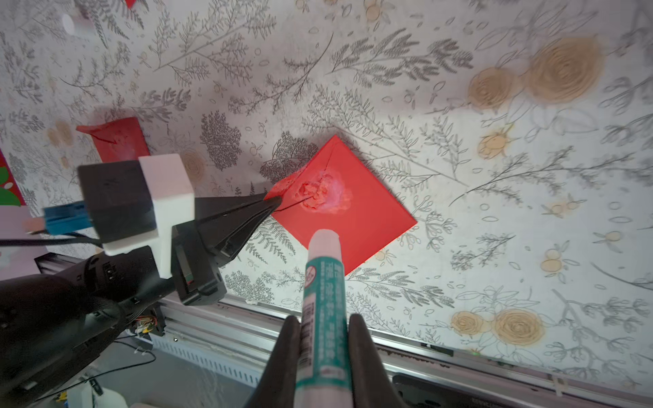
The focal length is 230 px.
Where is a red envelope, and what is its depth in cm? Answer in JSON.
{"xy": [336, 197], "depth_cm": 22.5}
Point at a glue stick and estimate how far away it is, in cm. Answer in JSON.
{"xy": [323, 386], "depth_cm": 6.6}
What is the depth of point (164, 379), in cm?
42.2
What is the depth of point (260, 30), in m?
0.20
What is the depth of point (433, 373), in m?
0.25
